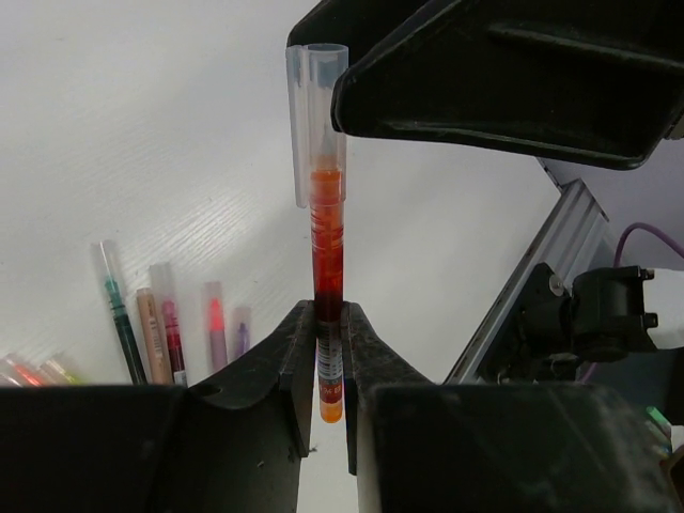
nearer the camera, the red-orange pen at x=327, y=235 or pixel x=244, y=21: the red-orange pen at x=327, y=235
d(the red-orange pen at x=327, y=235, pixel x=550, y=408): 0.096 m
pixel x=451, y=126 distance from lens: 0.098 m
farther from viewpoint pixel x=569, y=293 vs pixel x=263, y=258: pixel x=569, y=293
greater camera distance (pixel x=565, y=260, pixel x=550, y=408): pixel x=565, y=260
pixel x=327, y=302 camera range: 0.135 m
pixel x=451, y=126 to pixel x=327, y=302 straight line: 0.066 m
